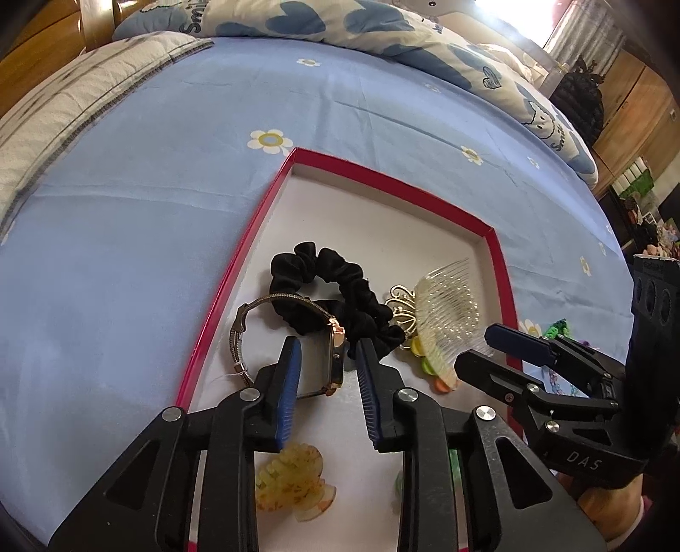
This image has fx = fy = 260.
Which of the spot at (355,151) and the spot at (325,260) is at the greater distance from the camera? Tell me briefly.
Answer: Farther: the spot at (355,151)
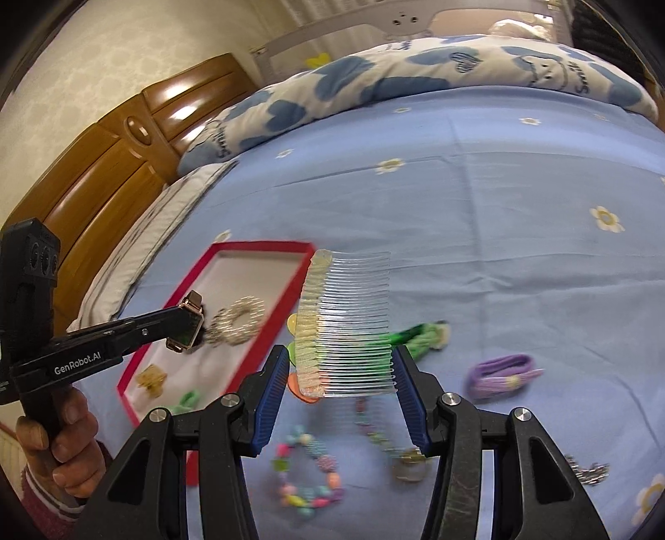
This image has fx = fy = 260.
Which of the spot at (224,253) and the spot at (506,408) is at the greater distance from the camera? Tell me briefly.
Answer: Farther: the spot at (224,253)
